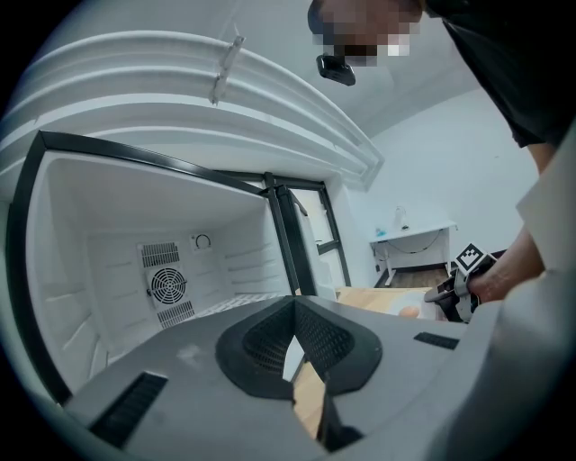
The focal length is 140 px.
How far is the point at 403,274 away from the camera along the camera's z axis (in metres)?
1.912

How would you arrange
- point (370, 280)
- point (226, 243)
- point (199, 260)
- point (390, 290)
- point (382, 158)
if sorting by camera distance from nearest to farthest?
point (199, 260) < point (226, 243) < point (390, 290) < point (370, 280) < point (382, 158)

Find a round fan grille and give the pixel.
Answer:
[167,285]

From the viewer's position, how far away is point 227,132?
0.806m

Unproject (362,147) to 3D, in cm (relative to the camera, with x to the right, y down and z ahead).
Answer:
(108.3, -126.3, 174.5)

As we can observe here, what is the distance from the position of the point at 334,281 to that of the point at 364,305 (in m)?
1.238

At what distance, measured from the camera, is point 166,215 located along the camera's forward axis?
0.210 meters

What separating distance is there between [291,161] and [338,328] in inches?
52.49

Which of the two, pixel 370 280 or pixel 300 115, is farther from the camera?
pixel 370 280

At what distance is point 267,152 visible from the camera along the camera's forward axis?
1.007 metres

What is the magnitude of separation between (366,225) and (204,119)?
7.491ft

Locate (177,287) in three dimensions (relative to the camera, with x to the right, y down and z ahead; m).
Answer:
(-0.259, 0.132, 0.245)

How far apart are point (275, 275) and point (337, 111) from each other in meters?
1.294

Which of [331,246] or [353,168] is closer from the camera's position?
[331,246]

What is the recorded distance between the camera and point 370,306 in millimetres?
471

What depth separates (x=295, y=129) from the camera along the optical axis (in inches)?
41.37

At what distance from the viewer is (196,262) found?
1.041 ft

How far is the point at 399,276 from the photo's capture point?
189.7 centimetres
